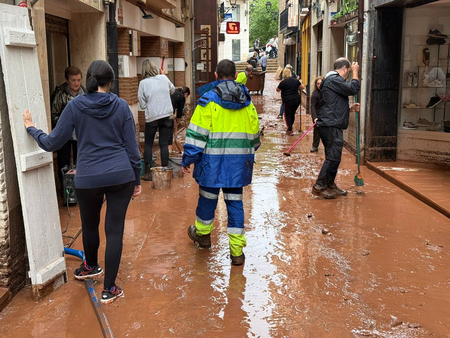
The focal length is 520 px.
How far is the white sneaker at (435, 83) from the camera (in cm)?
993.0
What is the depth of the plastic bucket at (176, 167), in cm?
886.7
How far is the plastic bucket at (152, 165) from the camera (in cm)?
864.8
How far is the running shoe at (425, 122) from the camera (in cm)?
993.8
